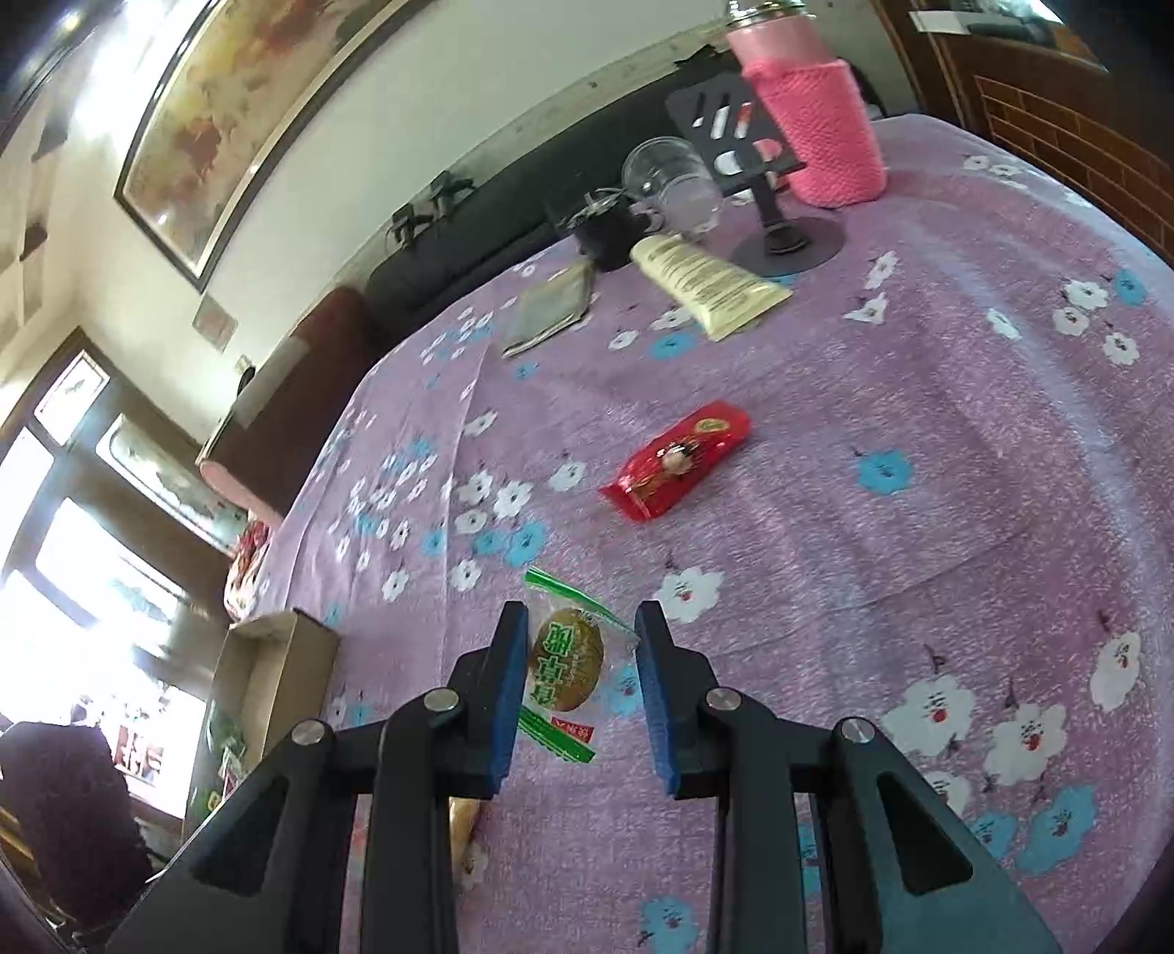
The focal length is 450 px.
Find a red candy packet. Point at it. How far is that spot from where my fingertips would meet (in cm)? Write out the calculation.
Where the fingertips would meet: pixel (584, 621), depth ≈ 12.9 cm
Red candy packet: pixel (670, 465), depth ≈ 17.7 cm
Ahead = object depth - fingertip depth = 17.7 - 12.9 = 4.8 cm
Right of the fingertips ≈ 3.4 cm
Down from the fingertips ≈ -4.9 cm
Straight-line distance = √(ahead² + right² + down²) = √(4.8² + 3.4² + (-4.9)²) = 7.7 cm
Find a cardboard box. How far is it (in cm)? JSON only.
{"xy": [258, 674], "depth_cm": 32.8}
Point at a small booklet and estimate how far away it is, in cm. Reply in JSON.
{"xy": [552, 306], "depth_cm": 37.1}
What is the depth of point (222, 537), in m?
2.445
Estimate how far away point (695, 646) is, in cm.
14.4
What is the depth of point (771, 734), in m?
0.066
